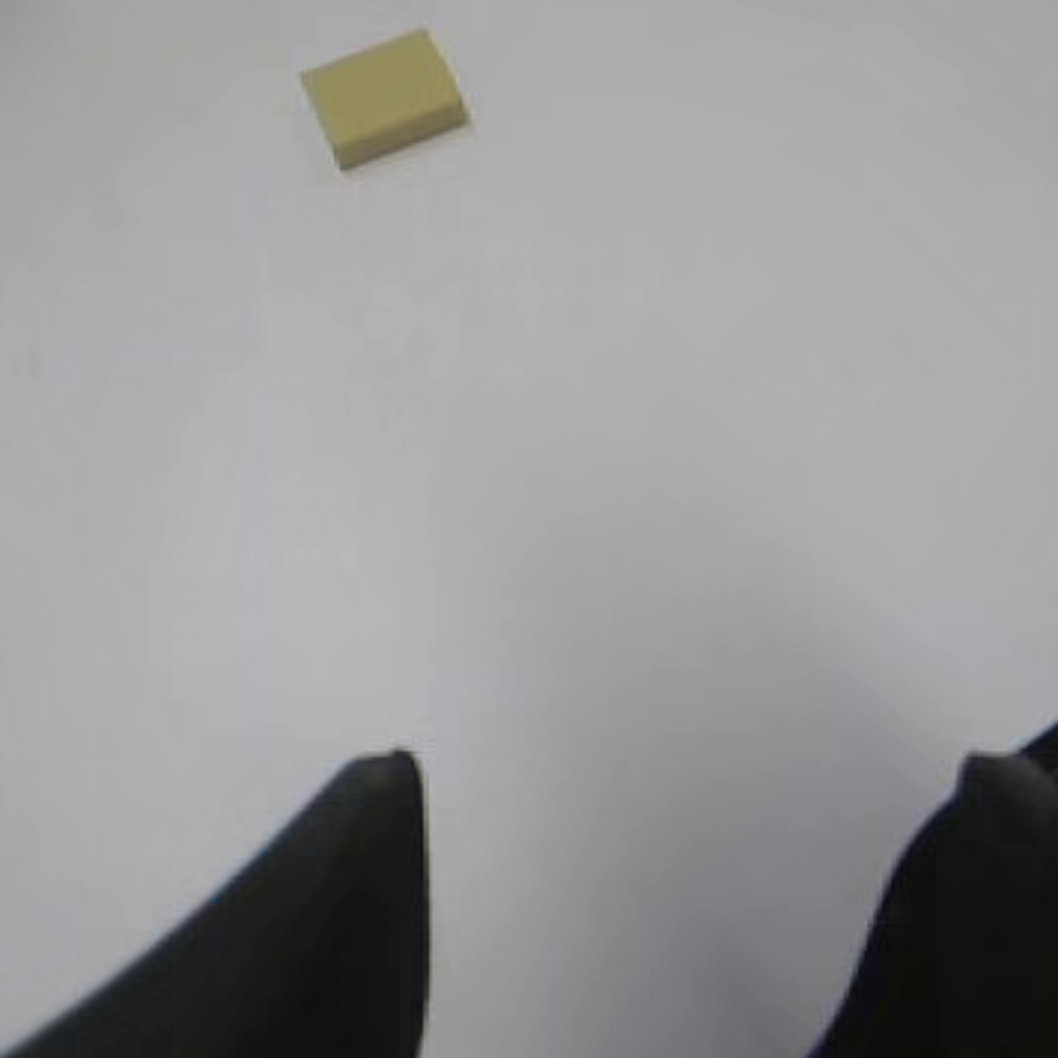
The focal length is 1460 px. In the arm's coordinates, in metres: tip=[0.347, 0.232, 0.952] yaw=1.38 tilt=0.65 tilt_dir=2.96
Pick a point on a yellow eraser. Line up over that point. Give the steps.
Yellow eraser: at (388, 96)
Going straight down, the gripper lands at: (665, 882)
Error right in the image ≈ -0.065 m
Error up in the image ≈ 0.172 m
Image right, in the arm's axes = (cos(yaw), sin(yaw)) = (cos(1.38), sin(1.38)) = (0.190, 0.982)
Image up, in the arm's axes = (-sin(yaw), cos(yaw)) = (-0.982, 0.190)
Move = error right × image right + error up × image up = -0.065 × (0.190, 0.982) + 0.172 × (-0.982, 0.190) = (-0.181, -0.031) m
New position = tip + move = (0.347, 0.232) + (-0.181, -0.031) = (0.166, 0.201) m
Distance to move = √((-0.181)² + (-0.031)²) = 0.184 m
Lined up already (within 0.02 m)? 0.184 ≥ 0.02, so no
